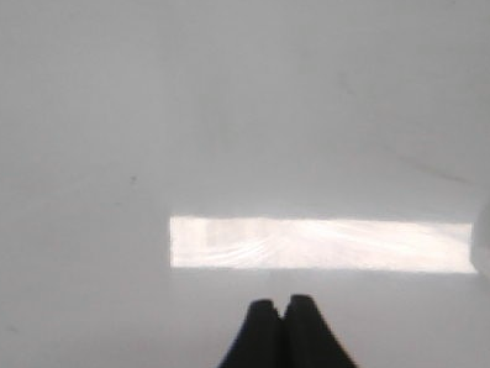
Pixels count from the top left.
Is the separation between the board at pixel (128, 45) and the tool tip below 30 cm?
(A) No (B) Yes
B
